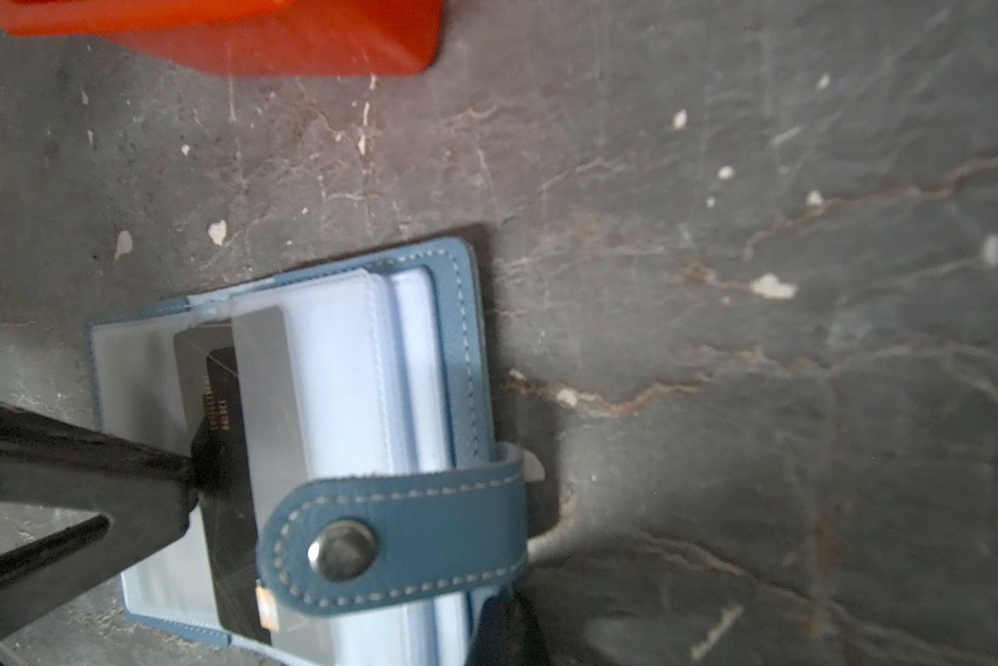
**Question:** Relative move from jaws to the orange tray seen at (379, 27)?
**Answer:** 0.021 meters left, 0.104 meters up and 0.032 meters forward.

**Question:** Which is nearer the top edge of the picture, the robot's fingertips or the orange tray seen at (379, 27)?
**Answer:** The orange tray seen at (379, 27).

